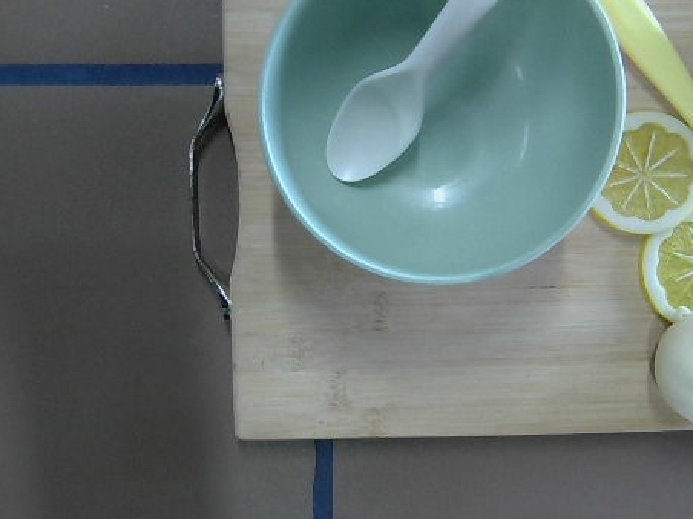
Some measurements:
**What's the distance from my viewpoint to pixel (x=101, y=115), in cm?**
35 cm

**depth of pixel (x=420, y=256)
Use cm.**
29 cm

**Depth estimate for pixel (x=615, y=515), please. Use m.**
0.36 m

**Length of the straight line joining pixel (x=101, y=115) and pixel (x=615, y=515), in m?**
0.33 m

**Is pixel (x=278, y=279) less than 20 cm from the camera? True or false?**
False

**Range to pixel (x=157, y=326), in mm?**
352 mm

